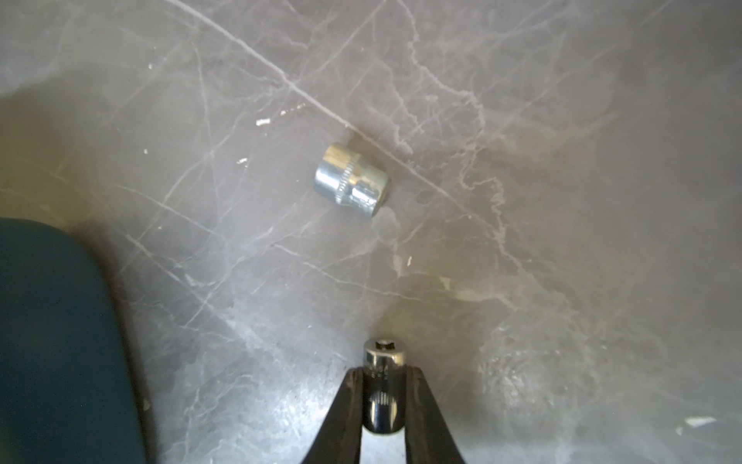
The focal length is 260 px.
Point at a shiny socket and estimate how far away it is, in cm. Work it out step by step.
Position in the image: (349, 181)
Opposite edges: (319, 164), (384, 197)
Size in pixels = sqrt((384 - 319)^2 + (197 - 164)^2) = 73 px
Actual size ≈ 2.4 cm
Distance = focal length * actual size / size in pixels = 260 * 2.4 / 73 = 8.5 cm
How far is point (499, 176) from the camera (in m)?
0.096
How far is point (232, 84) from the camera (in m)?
0.110
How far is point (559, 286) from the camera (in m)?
0.094
